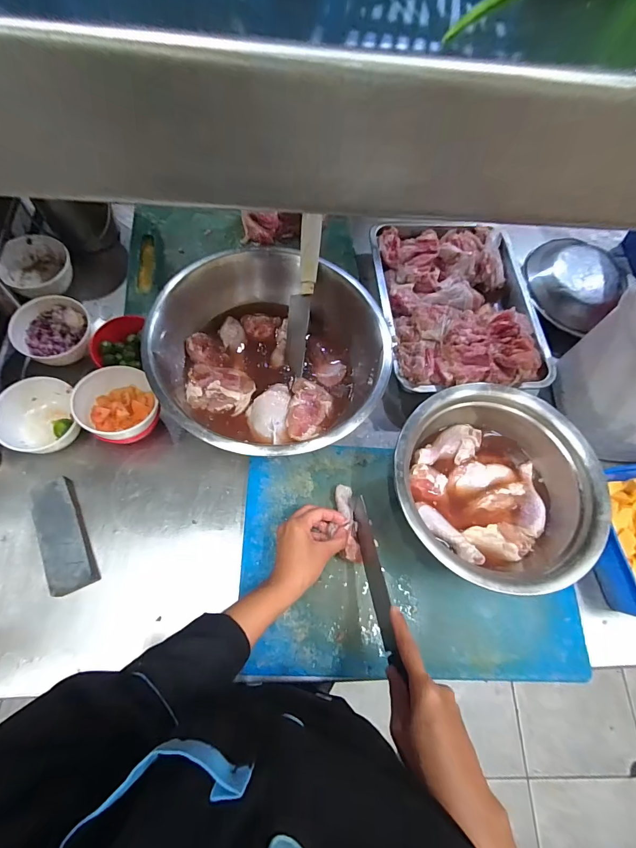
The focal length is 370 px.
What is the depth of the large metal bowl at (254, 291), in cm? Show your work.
Endpoints: (141, 351), (392, 351)
Physical size: about 35.1 cm
Size in pixels = 392 - 141 = 251 px
Depth = focal length * physical size / size in pixels = 370 * 35.1 / 251 = 51.7 cm
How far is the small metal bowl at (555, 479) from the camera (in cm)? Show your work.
Endpoints: (395, 488), (607, 488)
Physical size: about 27.8 cm
Size in pixels = 607 - 395 = 212 px
Depth = focal length * physical size / size in pixels = 370 * 27.8 / 212 = 48.5 cm
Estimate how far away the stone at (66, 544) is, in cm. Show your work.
Endpoints: (45, 484), (77, 591)
Physical size: about 14.4 cm
Size in pixels = sqrt((77 - 45)^2 + (591 - 484)^2) = 112 px
Depth = focal length * physical size / size in pixels = 370 * 14.4 / 112 = 47.6 cm
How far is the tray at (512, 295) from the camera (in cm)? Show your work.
Endpoints: (371, 227), (554, 380)
Physical size: about 40.3 cm
Size in pixels = sqrt((554 - 371)^2 + (380 - 227)^2) = 239 px
Depth = focal length * physical size / size in pixels = 370 * 40.3 / 239 = 62.4 cm
